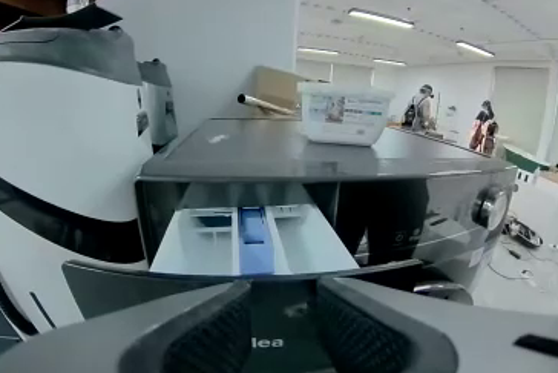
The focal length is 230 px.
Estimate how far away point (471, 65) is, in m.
4.20
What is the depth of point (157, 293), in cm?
10.3
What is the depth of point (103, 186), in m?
0.37
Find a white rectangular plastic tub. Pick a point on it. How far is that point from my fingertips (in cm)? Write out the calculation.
Where the fingertips would meet: at (295, 266), depth: about 11.0 cm
White rectangular plastic tub: at (344, 114), depth: about 37.1 cm
Forward = object depth - fingertip depth = 37.1 - 11.0 = 26.1 cm
Right of the fingertips: about 10.0 cm
Down from the fingertips: about -12.9 cm
Distance = sqrt(forward^2 + right^2 + down^2) = sqrt(26.1^2 + 10.0^2 + (-12.9)^2) = 30.8 cm
